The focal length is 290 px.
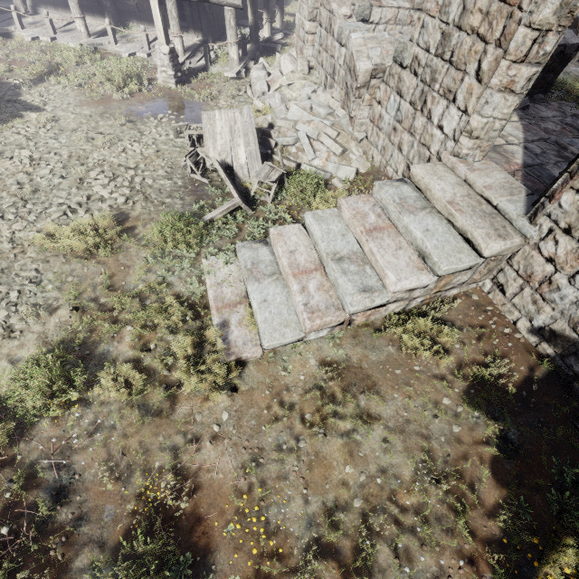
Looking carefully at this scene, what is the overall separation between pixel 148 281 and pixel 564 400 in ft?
23.9

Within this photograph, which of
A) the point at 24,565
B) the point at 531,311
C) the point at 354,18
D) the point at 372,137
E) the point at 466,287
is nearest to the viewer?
the point at 24,565

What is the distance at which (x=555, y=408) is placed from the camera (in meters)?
4.35

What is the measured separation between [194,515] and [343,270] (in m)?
4.30

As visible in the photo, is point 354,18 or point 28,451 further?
point 354,18

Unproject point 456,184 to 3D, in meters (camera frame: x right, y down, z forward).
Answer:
(3.18, -2.01, 5.51)

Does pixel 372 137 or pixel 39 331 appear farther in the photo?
pixel 372 137

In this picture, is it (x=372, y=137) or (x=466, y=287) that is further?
(x=372, y=137)

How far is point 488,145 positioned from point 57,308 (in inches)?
330

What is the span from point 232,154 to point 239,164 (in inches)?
14.2

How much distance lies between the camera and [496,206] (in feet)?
16.5

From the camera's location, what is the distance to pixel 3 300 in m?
5.09

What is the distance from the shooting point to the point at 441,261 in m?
4.66

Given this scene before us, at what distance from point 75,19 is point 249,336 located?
16020 millimetres

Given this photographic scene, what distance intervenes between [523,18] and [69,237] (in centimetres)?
864

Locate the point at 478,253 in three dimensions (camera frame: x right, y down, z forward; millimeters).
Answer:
(3115, -590, 4781)

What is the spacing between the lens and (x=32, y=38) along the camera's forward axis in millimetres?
12305

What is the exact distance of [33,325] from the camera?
491 centimetres

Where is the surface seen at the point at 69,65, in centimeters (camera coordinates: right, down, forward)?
(-881, -895, 1158)

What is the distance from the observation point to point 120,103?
998 cm

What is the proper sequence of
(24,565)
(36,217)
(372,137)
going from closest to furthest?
(24,565), (36,217), (372,137)

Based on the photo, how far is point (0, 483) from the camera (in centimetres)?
370

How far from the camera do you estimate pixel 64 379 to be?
4.26 metres
